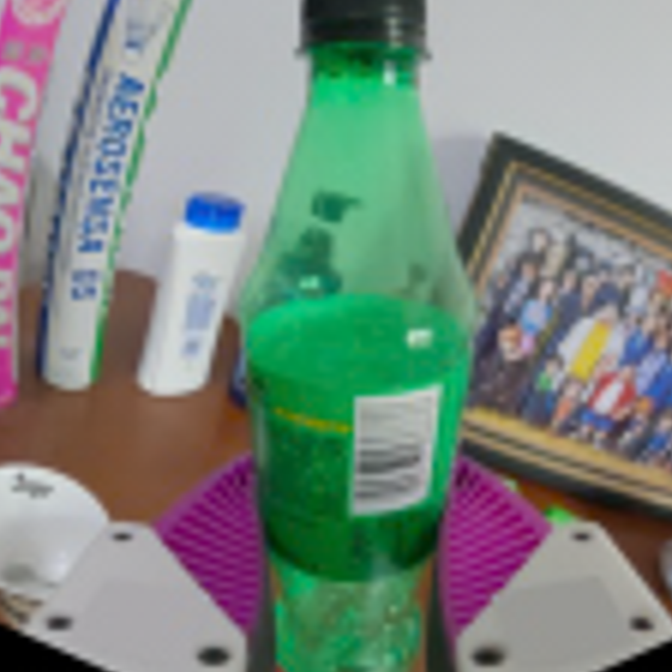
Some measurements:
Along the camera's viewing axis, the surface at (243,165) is 63.4 cm out.
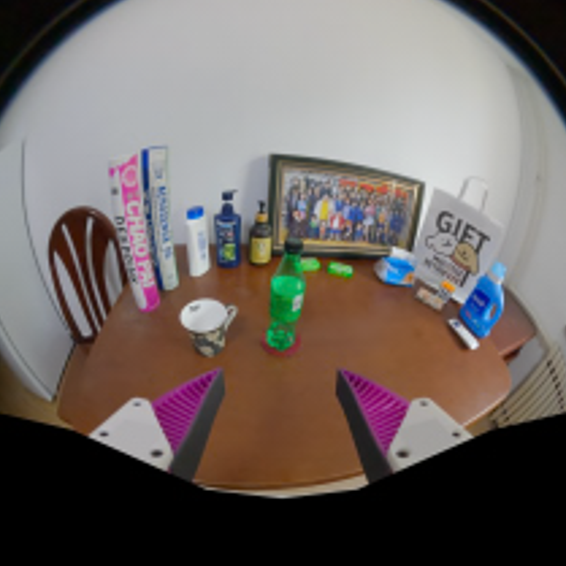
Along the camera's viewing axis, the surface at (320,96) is 60.9 cm out.
